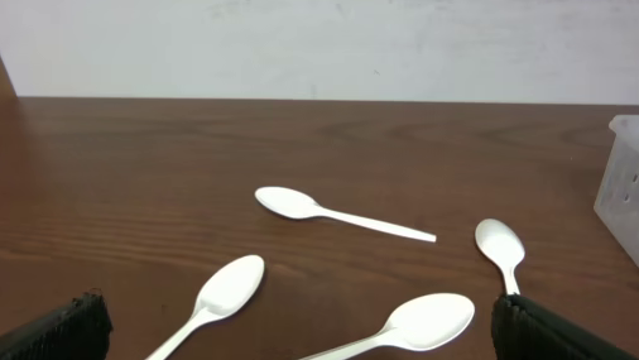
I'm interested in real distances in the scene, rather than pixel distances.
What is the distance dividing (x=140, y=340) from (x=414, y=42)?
0.47 m

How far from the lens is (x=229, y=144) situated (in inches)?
19.87

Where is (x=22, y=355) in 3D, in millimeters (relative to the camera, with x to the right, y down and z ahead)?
(-51, 30, 67)

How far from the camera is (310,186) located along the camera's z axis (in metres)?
0.43

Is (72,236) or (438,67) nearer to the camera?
(72,236)

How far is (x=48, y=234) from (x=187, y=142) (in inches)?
7.65

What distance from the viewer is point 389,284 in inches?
12.51

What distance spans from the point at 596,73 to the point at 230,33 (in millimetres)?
495

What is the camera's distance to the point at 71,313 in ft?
0.27

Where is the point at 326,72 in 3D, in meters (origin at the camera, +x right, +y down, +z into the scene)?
(0.009, -0.153, 0.582)

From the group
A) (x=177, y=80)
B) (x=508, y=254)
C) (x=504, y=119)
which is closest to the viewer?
(x=508, y=254)

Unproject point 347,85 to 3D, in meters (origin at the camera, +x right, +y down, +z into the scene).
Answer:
(0.040, -0.136, 0.591)

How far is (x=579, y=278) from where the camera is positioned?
32.4 cm

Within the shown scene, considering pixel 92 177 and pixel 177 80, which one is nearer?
pixel 92 177

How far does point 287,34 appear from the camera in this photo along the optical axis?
0.56 metres

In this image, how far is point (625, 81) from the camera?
56.1 centimetres

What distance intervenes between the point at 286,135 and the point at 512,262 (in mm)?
298

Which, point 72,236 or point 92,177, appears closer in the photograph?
point 72,236

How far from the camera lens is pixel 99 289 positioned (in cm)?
31.0

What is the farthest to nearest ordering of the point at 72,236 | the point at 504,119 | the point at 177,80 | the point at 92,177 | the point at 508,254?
1. the point at 177,80
2. the point at 504,119
3. the point at 92,177
4. the point at 72,236
5. the point at 508,254

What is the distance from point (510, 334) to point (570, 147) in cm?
48.2

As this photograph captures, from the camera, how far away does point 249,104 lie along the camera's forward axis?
1.988ft

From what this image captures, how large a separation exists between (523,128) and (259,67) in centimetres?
36.3
